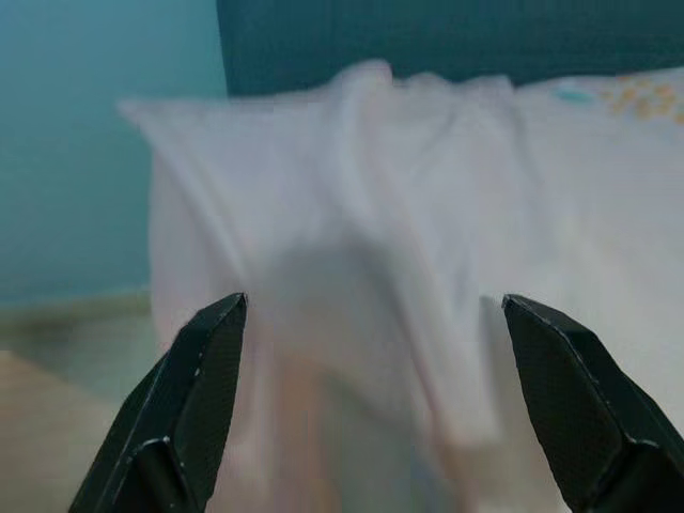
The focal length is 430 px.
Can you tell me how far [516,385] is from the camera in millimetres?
112

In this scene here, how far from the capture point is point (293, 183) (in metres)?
0.170

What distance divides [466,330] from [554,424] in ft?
0.111

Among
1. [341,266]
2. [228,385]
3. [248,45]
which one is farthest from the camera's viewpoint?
[248,45]

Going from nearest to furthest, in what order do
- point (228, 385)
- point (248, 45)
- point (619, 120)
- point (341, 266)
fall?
point (228, 385) → point (341, 266) → point (619, 120) → point (248, 45)

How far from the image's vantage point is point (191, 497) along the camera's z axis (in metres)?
0.073

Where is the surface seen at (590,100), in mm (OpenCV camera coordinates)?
(132, -81, 230)

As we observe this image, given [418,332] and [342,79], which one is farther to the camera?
[342,79]

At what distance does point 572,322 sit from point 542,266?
0.044 meters

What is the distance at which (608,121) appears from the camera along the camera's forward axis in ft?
0.682

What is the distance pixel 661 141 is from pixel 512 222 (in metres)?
0.102

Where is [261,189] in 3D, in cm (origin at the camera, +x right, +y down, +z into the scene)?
(-3.2, -2.5, 17.0)

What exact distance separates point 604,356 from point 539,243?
2.48 inches

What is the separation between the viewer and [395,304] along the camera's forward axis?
0.395 ft

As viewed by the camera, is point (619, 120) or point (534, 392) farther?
point (619, 120)

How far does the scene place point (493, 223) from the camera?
144 millimetres

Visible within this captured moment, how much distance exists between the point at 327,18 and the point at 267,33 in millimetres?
46

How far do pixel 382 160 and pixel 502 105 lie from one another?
94 millimetres

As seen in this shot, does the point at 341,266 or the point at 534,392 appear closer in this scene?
the point at 534,392

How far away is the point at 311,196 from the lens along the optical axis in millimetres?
159

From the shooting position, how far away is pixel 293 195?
0.162 metres

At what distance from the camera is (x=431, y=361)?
112 mm

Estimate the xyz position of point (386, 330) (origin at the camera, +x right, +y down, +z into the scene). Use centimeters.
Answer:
(1.2, 2.2, 12.0)
